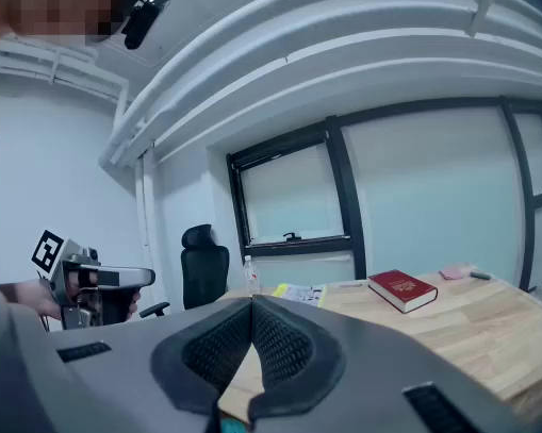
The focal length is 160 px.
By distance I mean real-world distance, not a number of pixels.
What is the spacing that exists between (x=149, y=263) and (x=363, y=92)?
214.6 centimetres

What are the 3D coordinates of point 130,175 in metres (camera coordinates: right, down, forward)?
(-1.536, -0.464, 1.351)

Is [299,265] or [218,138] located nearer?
[218,138]

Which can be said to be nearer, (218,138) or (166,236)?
(218,138)

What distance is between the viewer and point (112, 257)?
102.0 cm

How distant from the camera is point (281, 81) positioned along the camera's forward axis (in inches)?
34.48

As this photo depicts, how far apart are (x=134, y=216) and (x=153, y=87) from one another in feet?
4.151

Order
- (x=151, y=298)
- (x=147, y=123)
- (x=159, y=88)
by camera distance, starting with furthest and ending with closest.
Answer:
(x=151, y=298)
(x=147, y=123)
(x=159, y=88)

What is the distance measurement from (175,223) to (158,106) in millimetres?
1130

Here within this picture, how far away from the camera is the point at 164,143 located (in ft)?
4.106

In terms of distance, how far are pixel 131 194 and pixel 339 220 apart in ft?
6.616

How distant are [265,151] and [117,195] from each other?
1.541 m

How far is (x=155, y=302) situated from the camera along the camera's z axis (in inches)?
46.55

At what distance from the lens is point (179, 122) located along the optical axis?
1.099m

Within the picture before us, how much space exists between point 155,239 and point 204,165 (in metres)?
0.814

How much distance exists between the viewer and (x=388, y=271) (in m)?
0.706

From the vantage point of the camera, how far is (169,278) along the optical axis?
1.304m

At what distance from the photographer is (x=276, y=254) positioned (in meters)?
1.318

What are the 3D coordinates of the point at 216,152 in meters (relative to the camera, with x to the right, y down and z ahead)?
(-0.466, -0.560, 1.286)

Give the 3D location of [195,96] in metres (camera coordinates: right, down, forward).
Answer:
(-0.465, -0.773, 0.808)

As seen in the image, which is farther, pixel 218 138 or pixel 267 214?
pixel 267 214

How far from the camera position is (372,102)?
2.969 ft

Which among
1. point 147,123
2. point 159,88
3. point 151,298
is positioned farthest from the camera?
point 151,298
